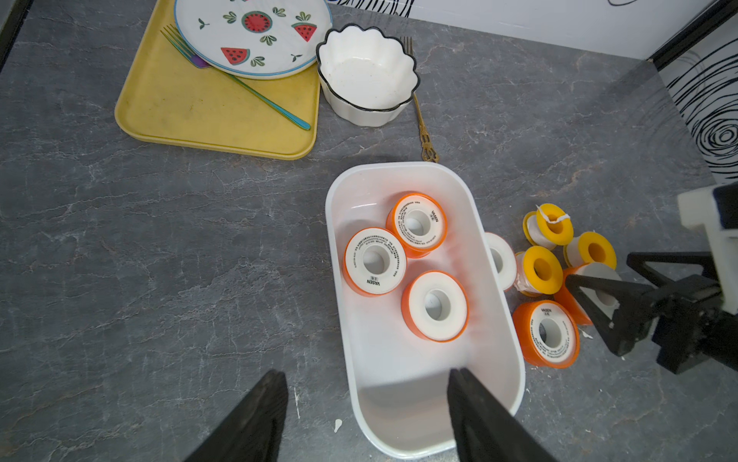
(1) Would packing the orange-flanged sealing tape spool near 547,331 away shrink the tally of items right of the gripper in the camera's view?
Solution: Yes.
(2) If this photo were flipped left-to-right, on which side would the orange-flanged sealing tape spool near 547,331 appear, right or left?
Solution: Left.
